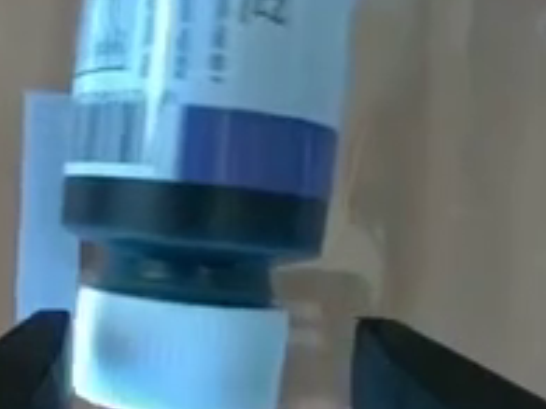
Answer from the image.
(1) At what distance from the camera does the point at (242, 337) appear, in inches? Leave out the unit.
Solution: 3.9
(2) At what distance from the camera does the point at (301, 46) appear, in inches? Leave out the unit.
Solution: 3.9
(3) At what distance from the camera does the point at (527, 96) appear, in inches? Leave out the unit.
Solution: 6.0
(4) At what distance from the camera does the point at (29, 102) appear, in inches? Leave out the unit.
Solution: 5.1
